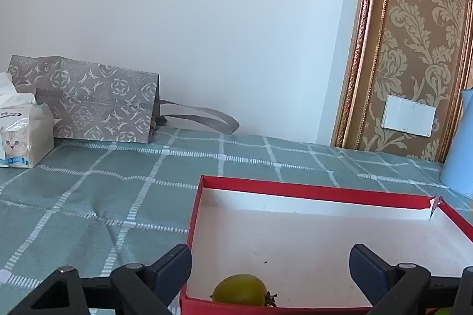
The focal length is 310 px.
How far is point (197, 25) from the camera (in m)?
0.694
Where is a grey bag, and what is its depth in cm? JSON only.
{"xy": [95, 102], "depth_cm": 43.8}
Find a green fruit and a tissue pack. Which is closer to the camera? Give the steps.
Green fruit: at (240, 289), depth: about 18.3 cm
Tissue pack: at (4, 139), depth: about 29.4 cm
Comparison: 18.3 < 29.4
Closer to the camera: green fruit
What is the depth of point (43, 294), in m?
0.069
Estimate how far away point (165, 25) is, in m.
0.679
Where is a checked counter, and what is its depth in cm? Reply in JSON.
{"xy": [66, 213], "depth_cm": 26.3}
